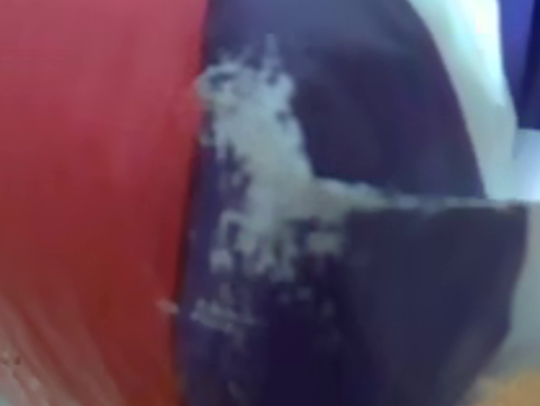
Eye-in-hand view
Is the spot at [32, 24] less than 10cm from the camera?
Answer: Yep.
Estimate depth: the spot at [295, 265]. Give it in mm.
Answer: That's 57mm.
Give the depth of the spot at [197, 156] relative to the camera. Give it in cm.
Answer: It's about 5.7cm away.
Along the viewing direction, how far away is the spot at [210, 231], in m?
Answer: Estimated at 0.057m.
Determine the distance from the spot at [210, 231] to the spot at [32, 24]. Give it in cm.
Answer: It comes to 2.4cm.
